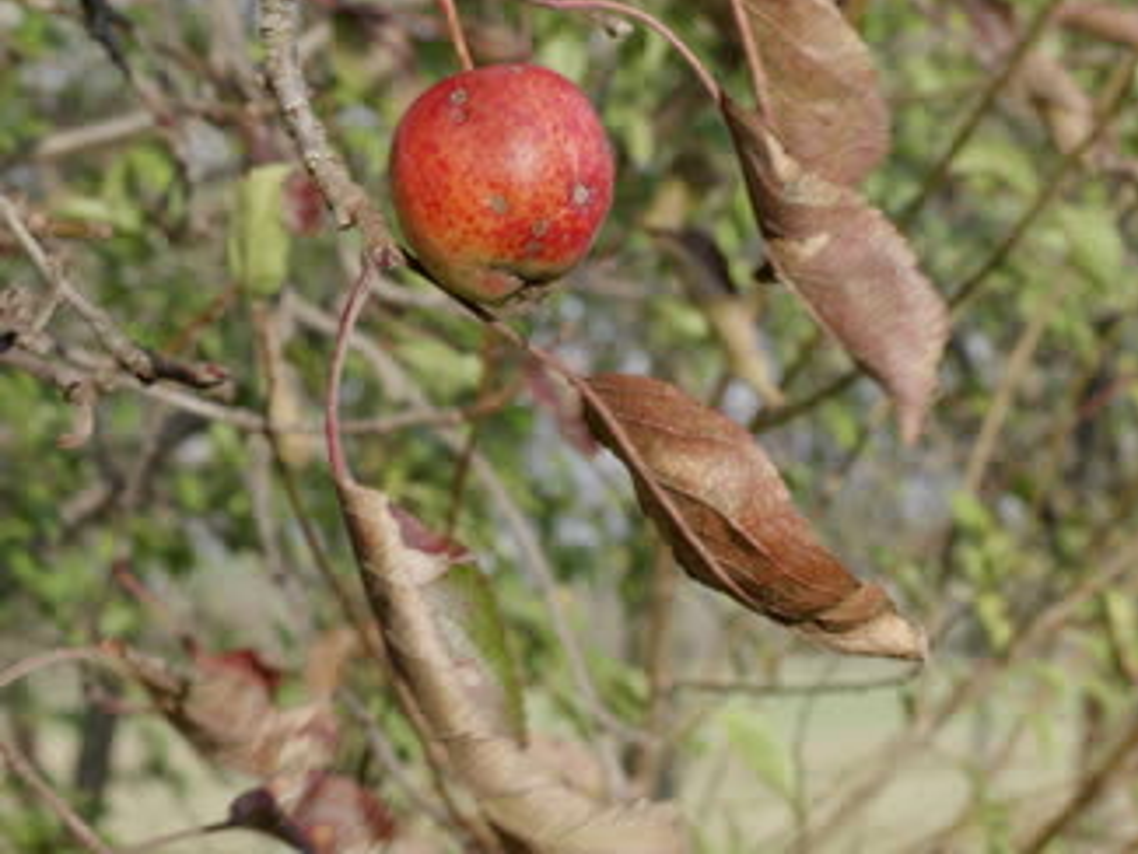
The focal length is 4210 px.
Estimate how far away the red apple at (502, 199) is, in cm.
79.5
